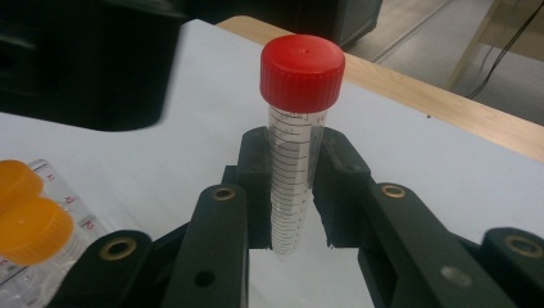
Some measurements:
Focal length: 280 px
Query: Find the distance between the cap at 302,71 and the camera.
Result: Approximately 5.7 centimetres.
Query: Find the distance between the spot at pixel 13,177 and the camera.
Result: Approximately 10.5 centimetres.
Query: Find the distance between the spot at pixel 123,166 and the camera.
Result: Approximately 26.3 centimetres.
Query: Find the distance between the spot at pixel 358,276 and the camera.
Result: Approximately 19.9 centimetres.
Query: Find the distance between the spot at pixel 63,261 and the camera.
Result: Approximately 13.5 centimetres.
